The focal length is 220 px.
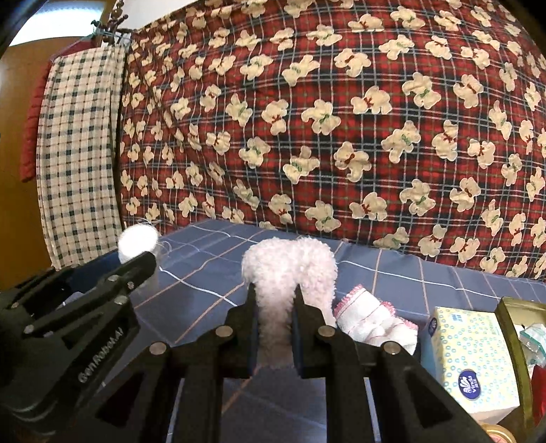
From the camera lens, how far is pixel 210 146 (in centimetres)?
50.2

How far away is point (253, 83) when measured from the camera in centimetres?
40.6

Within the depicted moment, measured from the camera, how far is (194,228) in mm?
518

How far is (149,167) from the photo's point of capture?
26.31 inches

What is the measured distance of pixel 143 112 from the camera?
24.67 inches

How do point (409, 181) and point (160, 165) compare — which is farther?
point (160, 165)

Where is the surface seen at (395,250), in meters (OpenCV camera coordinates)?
(0.257, 0.058, 0.397)

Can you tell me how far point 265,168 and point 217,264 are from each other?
227 mm

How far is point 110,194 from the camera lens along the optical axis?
2.251 ft

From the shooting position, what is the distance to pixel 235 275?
1.053 ft

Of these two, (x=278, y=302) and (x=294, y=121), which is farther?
(x=294, y=121)

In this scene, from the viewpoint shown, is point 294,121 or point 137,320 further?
point 294,121

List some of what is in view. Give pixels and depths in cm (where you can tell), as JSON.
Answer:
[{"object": "yellow-dotted tissue box", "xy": [476, 357]}, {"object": "gold tin", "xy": [516, 308]}, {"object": "fluffy pale pink sock", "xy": [289, 269], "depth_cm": 10.9}]

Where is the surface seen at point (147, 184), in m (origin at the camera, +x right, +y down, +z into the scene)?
(-0.456, -0.140, 0.691)

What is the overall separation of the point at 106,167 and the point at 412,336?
989 millimetres

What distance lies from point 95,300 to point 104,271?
2.53 inches

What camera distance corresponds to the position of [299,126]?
1.298 feet

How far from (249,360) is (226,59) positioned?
0.588 m
